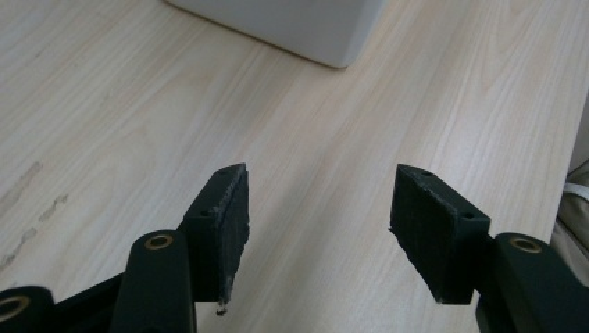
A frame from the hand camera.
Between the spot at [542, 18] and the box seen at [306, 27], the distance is 203 mm.
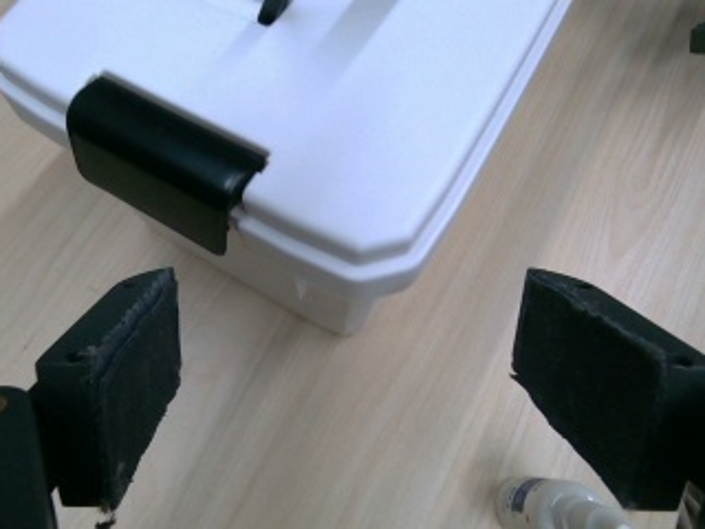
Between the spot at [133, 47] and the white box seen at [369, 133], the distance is 89 mm.
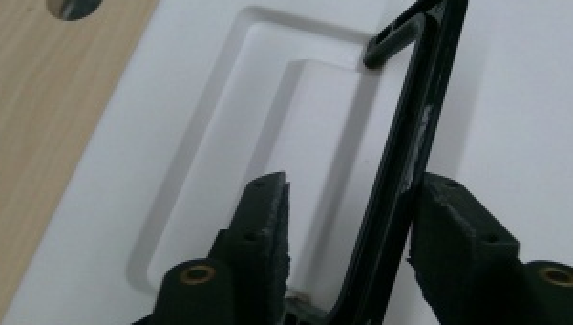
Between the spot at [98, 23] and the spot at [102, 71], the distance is 45 mm.
